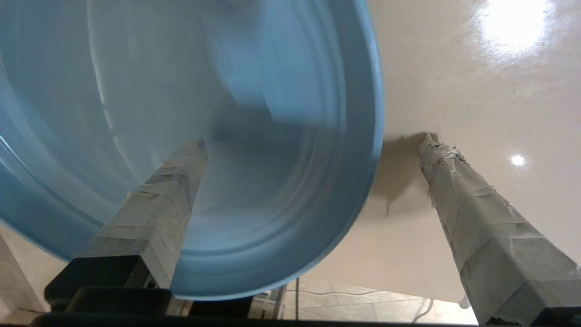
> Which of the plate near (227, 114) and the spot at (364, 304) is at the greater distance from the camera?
spot at (364, 304)
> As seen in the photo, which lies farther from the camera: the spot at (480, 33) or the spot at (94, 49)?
spot at (94, 49)
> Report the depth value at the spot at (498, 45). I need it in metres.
0.147
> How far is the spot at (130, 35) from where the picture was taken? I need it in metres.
0.173
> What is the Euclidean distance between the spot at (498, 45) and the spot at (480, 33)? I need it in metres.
0.011
